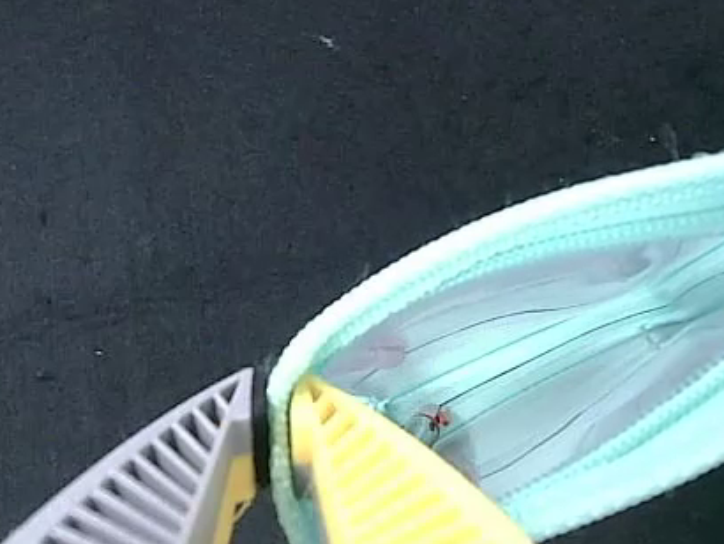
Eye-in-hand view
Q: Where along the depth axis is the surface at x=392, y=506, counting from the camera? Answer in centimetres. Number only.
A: 10.0
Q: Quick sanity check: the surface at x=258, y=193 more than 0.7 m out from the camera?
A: No.
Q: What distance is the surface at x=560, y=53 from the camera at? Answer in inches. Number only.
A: 12.5
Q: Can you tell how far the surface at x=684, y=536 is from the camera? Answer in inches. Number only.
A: 11.1
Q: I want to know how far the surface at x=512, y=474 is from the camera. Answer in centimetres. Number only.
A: 16.5
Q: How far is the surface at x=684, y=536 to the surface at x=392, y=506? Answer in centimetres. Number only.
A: 21.8
